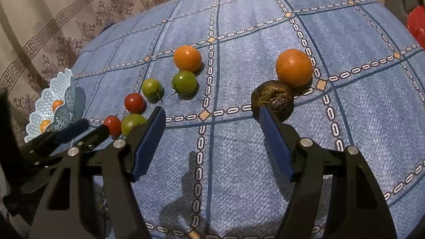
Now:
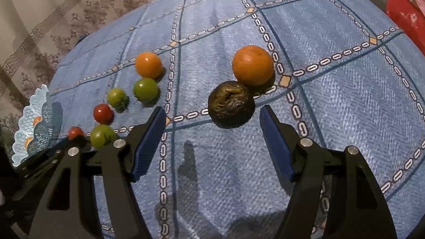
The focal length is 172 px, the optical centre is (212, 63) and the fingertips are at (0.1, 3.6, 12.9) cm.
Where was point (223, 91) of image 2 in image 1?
[269, 90]
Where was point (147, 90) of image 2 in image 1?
[187, 83]
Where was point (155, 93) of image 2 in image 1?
[194, 86]
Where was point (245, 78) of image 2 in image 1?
[289, 79]
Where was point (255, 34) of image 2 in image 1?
[294, 39]
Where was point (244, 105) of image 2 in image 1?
[287, 103]
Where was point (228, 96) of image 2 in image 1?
[274, 94]
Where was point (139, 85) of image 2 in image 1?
[179, 77]
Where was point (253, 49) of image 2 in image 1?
[297, 53]
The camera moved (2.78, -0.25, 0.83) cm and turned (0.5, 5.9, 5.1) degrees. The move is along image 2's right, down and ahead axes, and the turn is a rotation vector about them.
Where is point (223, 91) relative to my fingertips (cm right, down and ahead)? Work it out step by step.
Same point in image 1: (269, 90)
Lens distortion: too large to triangulate
Depth: about 14.1 cm
Right of the camera = (x - centre x) * depth / focal length = (223 - 212) * 14.1 / 172 = 0.9 cm
Down from the camera = (y - centre y) * depth / focal length = (91 - 63) * 14.1 / 172 = 2.3 cm
From the fingertips = (right, down, depth) - fingertips = (0.9, 2.3, 14.1) - (0.1, 3.6, 12.9) = (0.8, -1.3, 1.2) cm
Would the fingertips close on that exact spot? maybe
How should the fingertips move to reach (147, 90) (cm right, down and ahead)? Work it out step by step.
Same point in image 1: (187, 83)
Lens distortion: too large to triangulate
Depth: about 18.6 cm
Right of the camera: about -7.5 cm
Down from the camera: about 3.1 cm
From the fingertips = (right, down, depth) - fingertips = (-7.5, 3.1, 18.6) - (0.1, 3.6, 12.9) = (-7.6, -0.5, 5.7) cm
Would the fingertips close on that exact spot? no
